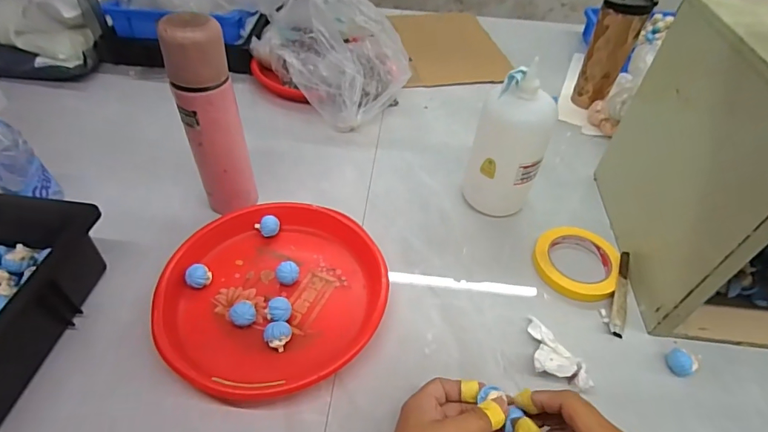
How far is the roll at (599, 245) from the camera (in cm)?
55.4
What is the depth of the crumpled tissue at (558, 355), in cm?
46.9
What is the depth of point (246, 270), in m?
0.490
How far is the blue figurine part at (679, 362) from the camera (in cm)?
47.1
